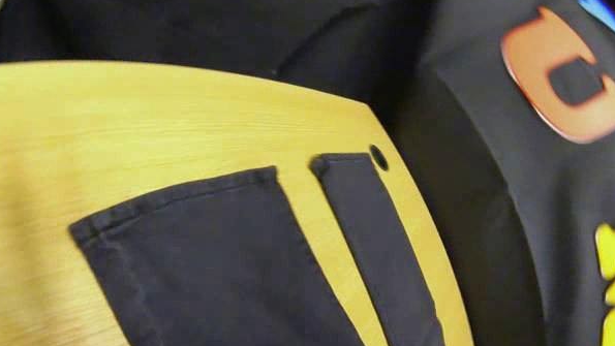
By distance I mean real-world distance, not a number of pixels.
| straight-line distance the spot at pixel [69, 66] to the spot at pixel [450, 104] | 0.642 m |
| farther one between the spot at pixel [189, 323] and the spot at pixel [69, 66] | The spot at pixel [69, 66] |
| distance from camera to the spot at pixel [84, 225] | 0.147 m |
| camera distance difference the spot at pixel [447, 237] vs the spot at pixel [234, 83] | 0.337 m |
